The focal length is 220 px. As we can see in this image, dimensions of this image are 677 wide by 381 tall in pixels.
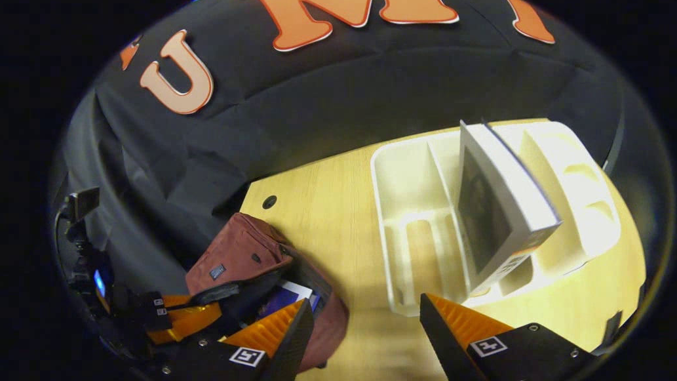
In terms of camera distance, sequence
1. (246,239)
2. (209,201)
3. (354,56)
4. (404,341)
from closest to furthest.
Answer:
1. (404,341)
2. (354,56)
3. (246,239)
4. (209,201)

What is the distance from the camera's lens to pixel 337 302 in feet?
0.978

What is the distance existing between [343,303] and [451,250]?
0.771 ft

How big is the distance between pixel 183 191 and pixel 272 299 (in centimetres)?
54.1

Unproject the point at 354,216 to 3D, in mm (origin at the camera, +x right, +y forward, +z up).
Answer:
(38, 477, -67)

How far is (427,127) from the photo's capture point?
528 mm

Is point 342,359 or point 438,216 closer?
point 342,359

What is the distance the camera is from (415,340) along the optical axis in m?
0.244

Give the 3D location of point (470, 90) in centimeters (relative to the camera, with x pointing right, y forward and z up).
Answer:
(30.8, 38.1, 29.2)

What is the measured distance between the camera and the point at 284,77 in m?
0.381

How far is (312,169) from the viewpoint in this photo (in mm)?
662

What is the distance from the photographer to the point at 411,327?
26.4cm

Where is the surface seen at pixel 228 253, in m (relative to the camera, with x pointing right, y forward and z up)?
(-0.258, 0.415, -0.155)

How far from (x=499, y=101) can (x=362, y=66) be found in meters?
0.382

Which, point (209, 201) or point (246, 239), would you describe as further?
point (209, 201)

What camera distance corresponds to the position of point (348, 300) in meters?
0.346

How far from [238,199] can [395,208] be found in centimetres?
58.0

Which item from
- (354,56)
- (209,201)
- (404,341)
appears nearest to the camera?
(404,341)

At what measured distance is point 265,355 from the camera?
0.058 metres

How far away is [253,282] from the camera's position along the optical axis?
0.908 feet

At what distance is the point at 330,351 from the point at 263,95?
60.6cm

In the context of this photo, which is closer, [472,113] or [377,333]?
[377,333]

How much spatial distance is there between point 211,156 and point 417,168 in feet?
1.990
